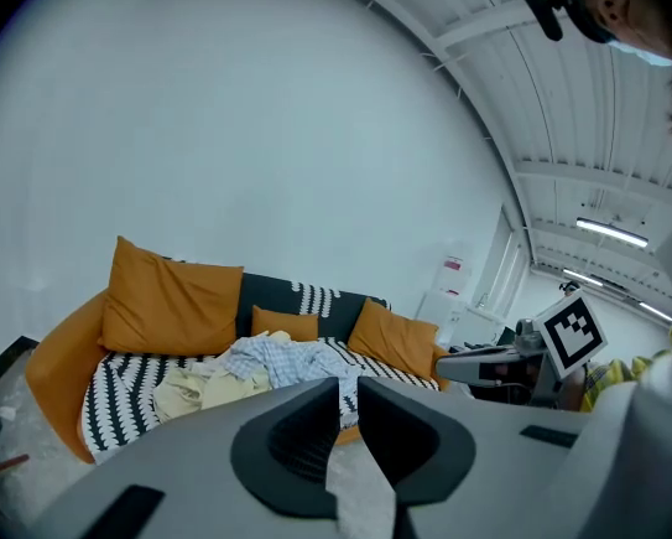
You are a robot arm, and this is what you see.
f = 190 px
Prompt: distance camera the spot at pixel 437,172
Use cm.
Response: approx. 134.6 cm

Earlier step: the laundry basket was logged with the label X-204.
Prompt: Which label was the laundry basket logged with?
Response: X-204

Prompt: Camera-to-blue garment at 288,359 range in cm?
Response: approx. 57.3 cm

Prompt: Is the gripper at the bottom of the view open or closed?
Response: It is slightly open, with a narrow gap between its fingers.

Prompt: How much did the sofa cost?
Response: Can't tell from the photo.

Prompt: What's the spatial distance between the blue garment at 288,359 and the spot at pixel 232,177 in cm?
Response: approx. 80.9 cm

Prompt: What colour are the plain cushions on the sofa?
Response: The plain cushions are a mustard orange.

